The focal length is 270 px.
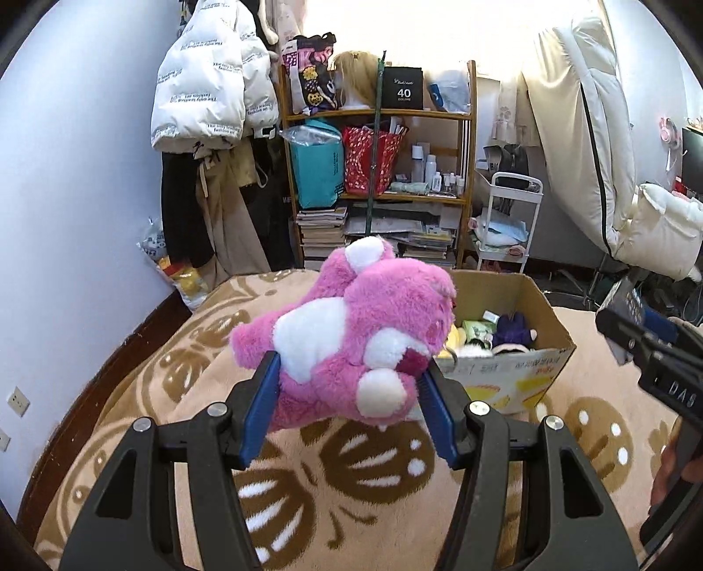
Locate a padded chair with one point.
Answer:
(615,176)

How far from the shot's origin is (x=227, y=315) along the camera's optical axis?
44.7 cm

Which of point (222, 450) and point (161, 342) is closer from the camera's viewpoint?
point (222, 450)

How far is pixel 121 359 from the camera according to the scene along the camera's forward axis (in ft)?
2.678

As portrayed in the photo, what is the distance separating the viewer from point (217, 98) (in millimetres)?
551

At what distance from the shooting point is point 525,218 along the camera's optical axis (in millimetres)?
982

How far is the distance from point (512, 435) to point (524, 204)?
1202 millimetres

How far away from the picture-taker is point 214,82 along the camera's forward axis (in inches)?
20.49

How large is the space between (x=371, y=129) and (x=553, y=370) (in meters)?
0.882

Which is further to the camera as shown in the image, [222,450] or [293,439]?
[293,439]

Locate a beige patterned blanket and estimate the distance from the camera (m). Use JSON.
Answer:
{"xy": [176, 395], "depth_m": 0.302}

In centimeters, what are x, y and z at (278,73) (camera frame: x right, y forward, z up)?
(-24.3, 71.6, 75.3)

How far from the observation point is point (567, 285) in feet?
3.295

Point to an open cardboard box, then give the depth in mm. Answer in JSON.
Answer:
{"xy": [541, 365], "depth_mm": 202}

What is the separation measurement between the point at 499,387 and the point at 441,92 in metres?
0.935

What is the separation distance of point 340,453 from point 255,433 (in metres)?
0.211

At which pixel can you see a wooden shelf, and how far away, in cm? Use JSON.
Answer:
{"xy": [470, 176], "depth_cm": 83.2}

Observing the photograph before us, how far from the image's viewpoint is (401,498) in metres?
0.198

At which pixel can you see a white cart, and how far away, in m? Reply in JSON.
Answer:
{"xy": [510, 220], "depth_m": 0.896}

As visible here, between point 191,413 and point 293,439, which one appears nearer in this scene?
point 293,439

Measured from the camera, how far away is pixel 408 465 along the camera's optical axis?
22.6 cm

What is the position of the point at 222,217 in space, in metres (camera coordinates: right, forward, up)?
(-0.488, 0.962, 0.269)
